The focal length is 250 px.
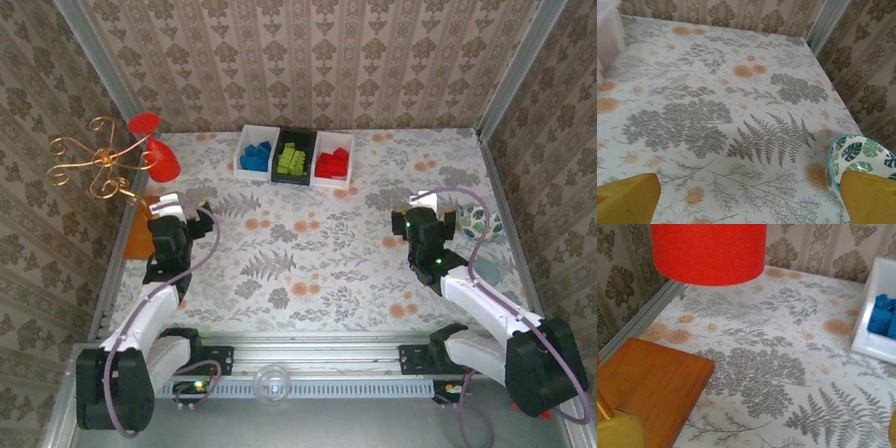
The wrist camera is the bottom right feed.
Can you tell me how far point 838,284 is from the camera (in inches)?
18.88

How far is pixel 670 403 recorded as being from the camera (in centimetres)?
26.8

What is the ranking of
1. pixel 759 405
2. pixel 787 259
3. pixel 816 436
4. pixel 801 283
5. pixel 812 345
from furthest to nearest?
pixel 787 259 > pixel 801 283 > pixel 812 345 > pixel 759 405 > pixel 816 436

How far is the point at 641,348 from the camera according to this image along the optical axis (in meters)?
0.32

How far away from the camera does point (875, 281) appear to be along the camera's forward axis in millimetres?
345

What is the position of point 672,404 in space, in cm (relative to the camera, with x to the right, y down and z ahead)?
(-7.8, 7.3, 26.7)

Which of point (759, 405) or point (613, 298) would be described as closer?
point (759, 405)

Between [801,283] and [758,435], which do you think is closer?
[758,435]

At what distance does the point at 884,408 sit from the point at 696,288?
349 mm

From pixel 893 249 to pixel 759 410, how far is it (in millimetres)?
394

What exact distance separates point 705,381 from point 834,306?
0.26m

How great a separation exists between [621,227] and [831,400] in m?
0.40

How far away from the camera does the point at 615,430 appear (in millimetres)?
82

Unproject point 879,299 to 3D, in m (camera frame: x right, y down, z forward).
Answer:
(0.206, -0.056, 0.370)

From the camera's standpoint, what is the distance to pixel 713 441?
0.836 feet

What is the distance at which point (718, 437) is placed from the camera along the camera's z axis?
259 millimetres

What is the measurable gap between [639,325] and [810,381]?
11.11 inches

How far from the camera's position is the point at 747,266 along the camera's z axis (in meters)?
0.17

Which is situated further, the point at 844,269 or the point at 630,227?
the point at 844,269

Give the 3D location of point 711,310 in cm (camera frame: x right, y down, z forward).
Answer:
(-5.7, -4.1, 40.6)

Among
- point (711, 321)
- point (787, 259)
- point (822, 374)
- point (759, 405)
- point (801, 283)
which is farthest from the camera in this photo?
point (787, 259)

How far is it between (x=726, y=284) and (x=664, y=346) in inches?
7.20

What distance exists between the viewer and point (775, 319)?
1.302ft
